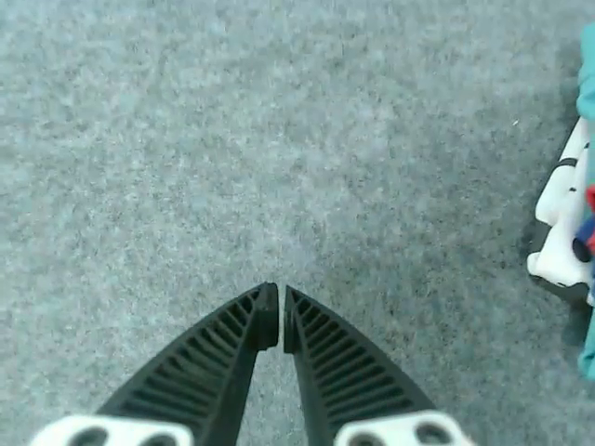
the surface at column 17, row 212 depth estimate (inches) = 8.0
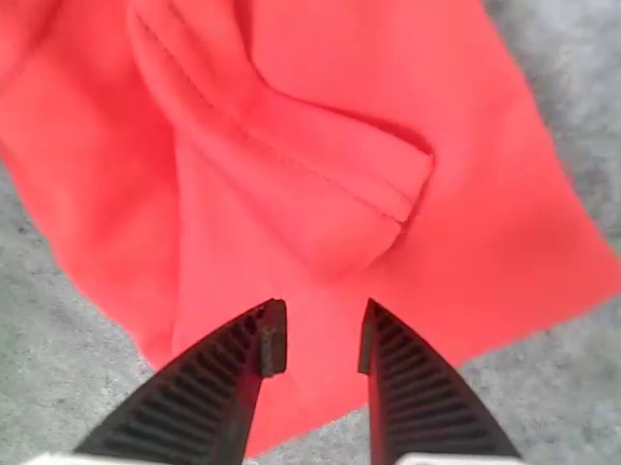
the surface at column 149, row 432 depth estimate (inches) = 3.3
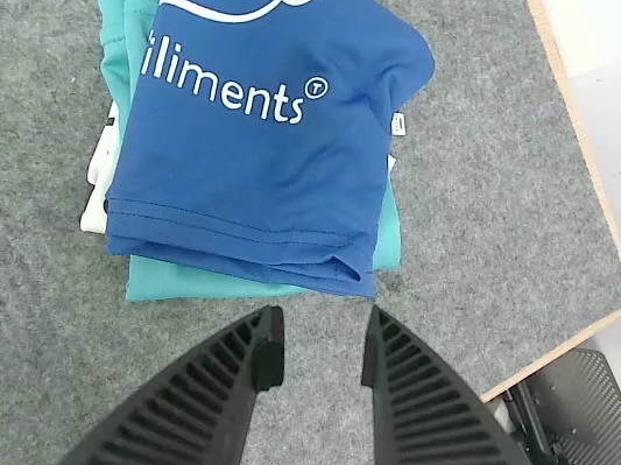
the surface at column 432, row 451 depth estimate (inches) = 3.4
